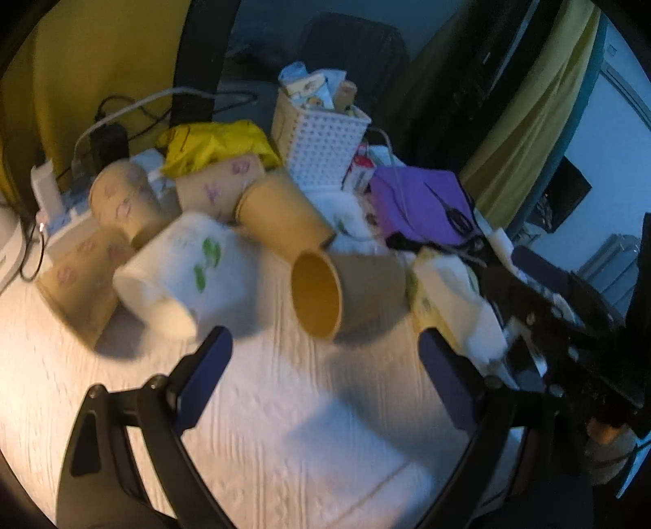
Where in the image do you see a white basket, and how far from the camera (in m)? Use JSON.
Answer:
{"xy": [322, 150], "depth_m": 0.283}

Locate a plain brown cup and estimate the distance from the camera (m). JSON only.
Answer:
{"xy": [346, 293], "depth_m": 0.166}

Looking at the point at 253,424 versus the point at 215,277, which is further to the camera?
the point at 215,277

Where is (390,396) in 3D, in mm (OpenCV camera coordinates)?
(62, 120, 201)

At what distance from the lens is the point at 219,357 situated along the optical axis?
0.096m

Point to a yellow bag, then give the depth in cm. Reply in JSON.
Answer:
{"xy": [216, 142], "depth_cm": 23.0}

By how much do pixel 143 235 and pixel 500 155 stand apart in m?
1.135

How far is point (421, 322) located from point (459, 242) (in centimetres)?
17.7

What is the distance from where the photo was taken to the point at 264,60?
10.86 inches

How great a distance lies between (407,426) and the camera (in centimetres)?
18.6

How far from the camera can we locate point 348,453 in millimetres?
157

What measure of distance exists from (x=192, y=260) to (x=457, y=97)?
1.024 metres

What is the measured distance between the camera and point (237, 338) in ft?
0.620

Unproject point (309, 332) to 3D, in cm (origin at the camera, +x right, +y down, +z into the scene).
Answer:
(-1.2, 5.7, 20.4)

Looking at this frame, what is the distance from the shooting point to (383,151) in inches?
19.94

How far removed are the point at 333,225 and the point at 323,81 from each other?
0.178 metres

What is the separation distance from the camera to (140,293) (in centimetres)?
14.0

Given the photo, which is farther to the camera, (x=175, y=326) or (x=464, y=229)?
(x=464, y=229)

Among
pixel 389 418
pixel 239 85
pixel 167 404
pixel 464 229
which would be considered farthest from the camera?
pixel 464 229

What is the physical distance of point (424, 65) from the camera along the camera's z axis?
0.655 metres
